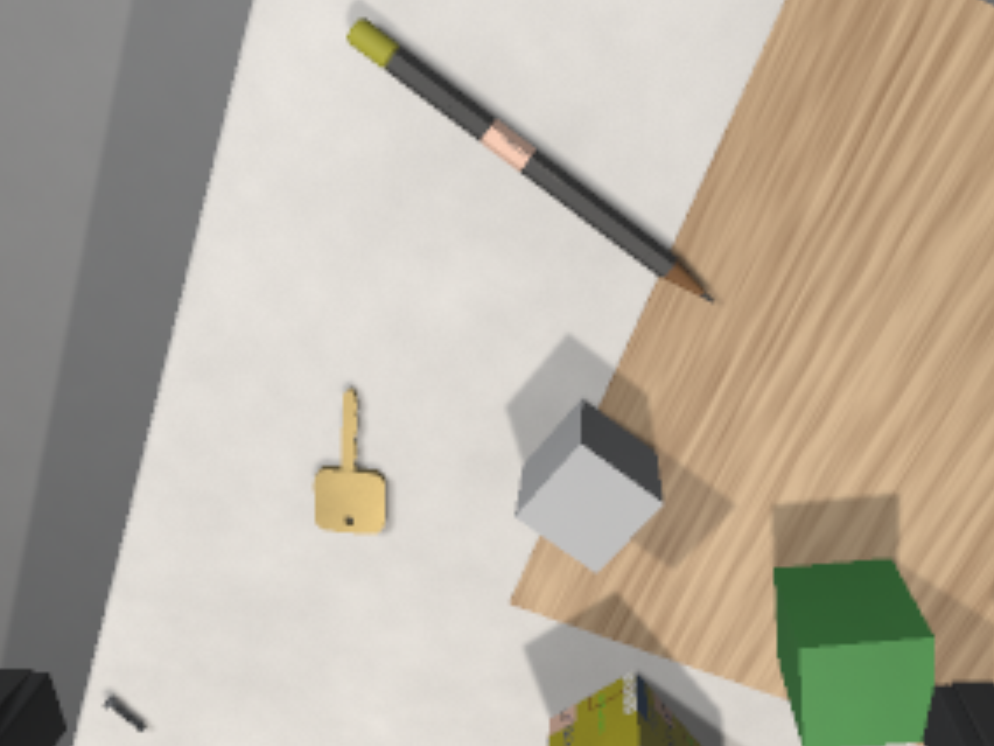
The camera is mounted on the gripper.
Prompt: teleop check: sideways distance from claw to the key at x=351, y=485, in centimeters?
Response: 8.1 centimeters to the left

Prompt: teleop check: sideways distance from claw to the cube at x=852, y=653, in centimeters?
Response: 10.1 centimeters to the right

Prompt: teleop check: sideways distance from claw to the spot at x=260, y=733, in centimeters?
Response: 13.3 centimeters to the left

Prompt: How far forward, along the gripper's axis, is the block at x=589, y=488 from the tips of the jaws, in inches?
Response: around 7.1 inches

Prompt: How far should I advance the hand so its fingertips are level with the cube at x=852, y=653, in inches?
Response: around 6.6 inches

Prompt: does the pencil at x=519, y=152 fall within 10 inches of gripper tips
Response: yes

